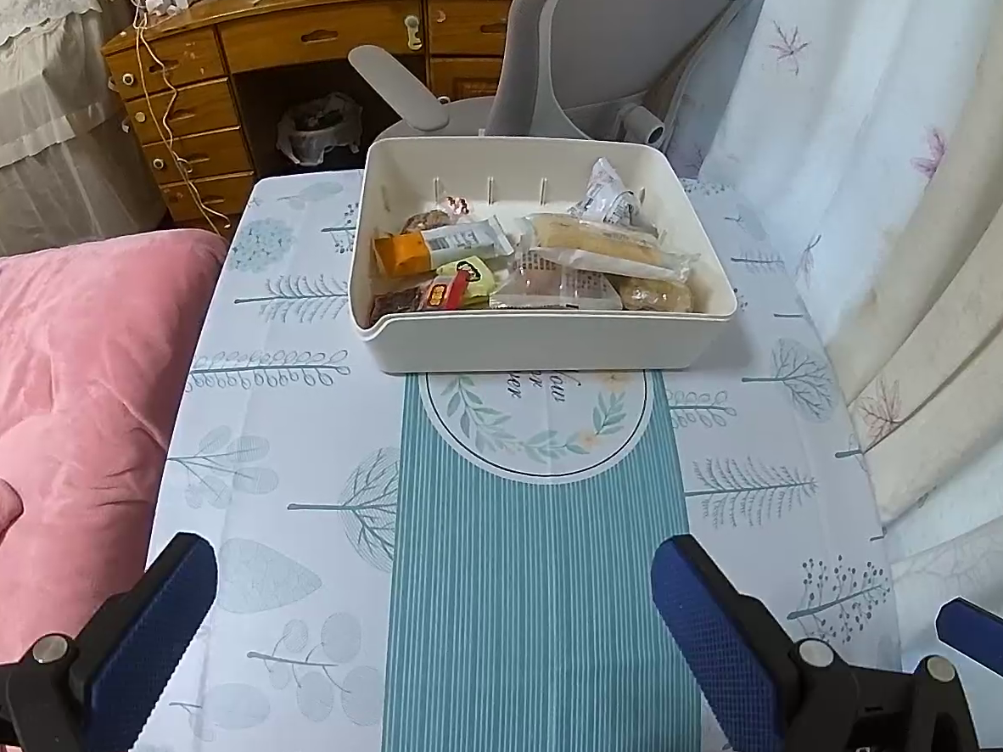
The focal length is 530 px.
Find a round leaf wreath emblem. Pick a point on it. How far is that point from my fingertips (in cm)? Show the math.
Where the fingertips would meet: pixel (427, 526), depth ≈ 13.1 cm
Round leaf wreath emblem: pixel (534, 425), depth ≈ 42.4 cm
Ahead = object depth − fingertip depth = 42.4 − 13.1 = 29.3 cm
Right of the fingertips ≈ 8.7 cm
Down from the fingertips ≈ -0.6 cm
Straight-line distance = √(ahead² + right² + down²) = √(29.3² + 8.7² + (-0.6)²) = 30.6 cm
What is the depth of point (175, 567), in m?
0.095
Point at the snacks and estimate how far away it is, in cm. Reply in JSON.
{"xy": [523, 268], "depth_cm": 42.3}
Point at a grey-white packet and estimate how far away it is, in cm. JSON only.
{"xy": [610, 194], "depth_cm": 47.4}
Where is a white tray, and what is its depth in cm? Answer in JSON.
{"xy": [543, 338], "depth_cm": 39.9}
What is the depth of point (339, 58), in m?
1.059
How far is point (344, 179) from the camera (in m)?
0.608
